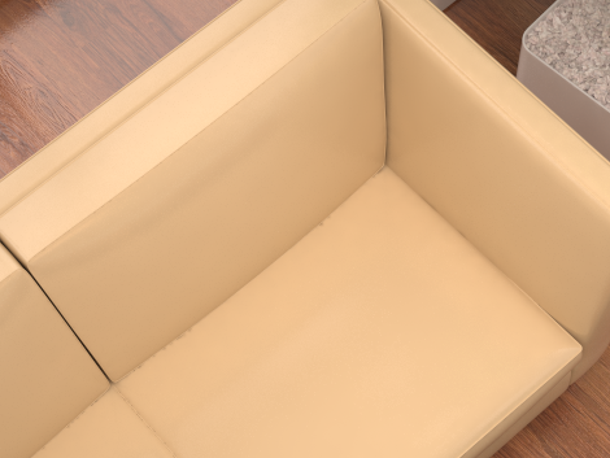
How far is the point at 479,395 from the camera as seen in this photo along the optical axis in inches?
88.0

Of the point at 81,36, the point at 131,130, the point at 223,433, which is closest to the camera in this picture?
the point at 131,130

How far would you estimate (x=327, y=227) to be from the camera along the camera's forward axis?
8.06ft

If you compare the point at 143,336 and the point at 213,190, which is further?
the point at 143,336

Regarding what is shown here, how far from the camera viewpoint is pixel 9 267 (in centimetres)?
198

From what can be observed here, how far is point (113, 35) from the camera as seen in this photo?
10.6ft

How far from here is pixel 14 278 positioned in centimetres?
198

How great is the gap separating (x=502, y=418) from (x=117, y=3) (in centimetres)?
168

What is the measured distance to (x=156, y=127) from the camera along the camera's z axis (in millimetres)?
2088

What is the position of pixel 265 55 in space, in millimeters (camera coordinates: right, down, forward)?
(-69, -305, 2137)

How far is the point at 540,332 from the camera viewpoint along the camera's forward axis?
230 centimetres

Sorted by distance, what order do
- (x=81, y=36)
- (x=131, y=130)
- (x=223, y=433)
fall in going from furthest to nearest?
(x=81, y=36) > (x=223, y=433) > (x=131, y=130)

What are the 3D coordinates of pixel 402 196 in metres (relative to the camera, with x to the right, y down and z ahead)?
(0.21, -0.07, 2.48)

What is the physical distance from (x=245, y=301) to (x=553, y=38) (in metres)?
1.00

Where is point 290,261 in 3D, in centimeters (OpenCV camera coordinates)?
(-3, 7, 242)

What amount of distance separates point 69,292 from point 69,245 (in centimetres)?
10

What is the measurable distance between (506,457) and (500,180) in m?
0.74

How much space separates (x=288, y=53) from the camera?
2.13 m

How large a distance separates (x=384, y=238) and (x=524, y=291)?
0.31 meters

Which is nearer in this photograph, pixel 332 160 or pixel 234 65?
pixel 234 65

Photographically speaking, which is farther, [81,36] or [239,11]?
[81,36]

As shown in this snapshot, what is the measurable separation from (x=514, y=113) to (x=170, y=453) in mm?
929

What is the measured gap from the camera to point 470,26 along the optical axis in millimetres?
3153
